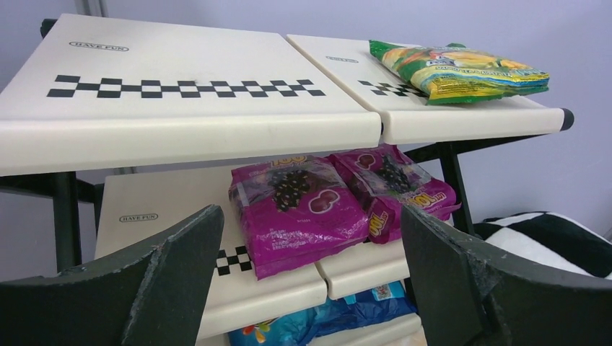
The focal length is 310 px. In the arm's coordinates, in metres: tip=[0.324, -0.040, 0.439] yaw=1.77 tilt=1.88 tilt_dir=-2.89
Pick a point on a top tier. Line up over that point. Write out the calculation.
Top tier: at (180, 94)
Where the gripper would land: (311, 213)
Offset right in the image ≈ -0.093 m
Offset up in the image ≈ 0.090 m
Image right, in the arm's axes = (cos(yaw), sin(yaw)) = (cos(1.77), sin(1.77)) = (-0.198, 0.980)
Image up, in the arm's axes = (-sin(yaw), cos(yaw)) = (-0.980, -0.198)
Move = offset right × image right + offset up × image up = -0.093 × (-0.198, 0.980) + 0.090 × (-0.980, -0.198) = (-0.070, -0.109) m
New position = tip + move = (0.324, -0.040) + (-0.070, -0.109) = (0.254, -0.149) m
Distance to move = √((-0.070)² + (-0.109)²) = 0.130 m
Lined up before the move (within 0.02 m)? 0.130 ≥ 0.02, so no
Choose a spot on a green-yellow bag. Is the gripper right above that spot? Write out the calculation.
Green-yellow bag: at (462, 71)
Where the gripper would land: (311, 213)
Offset right in the image ≈ 0.130 m
Offset up in the image ≈ 0.172 m
Image right, in the arm's axes = (cos(yaw), sin(yaw)) = (cos(1.77), sin(1.77)) = (-0.198, 0.980)
Image up, in the arm's axes = (-sin(yaw), cos(yaw)) = (-0.980, -0.198)
Move = offset right × image right + offset up × image up = 0.130 × (-0.198, 0.980) + 0.172 × (-0.980, -0.198) = (-0.194, 0.093) m
New position = tip + move = (0.324, -0.040) + (-0.194, 0.093) = (0.130, 0.053) m
Distance to move = √((-0.194)² + 0.093²) = 0.215 m
Lined up (within 0.02 m)? 0.215 ≥ 0.02, so no
